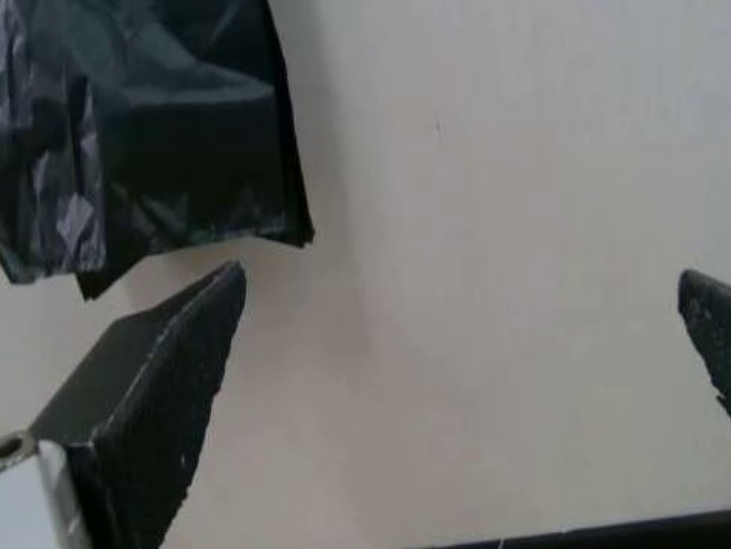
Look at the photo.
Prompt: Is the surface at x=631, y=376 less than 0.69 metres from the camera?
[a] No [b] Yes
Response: [b] Yes

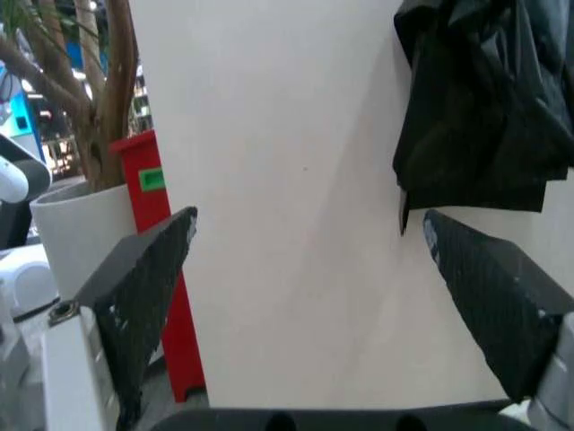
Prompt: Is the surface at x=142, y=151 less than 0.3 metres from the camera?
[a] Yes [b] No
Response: [b] No

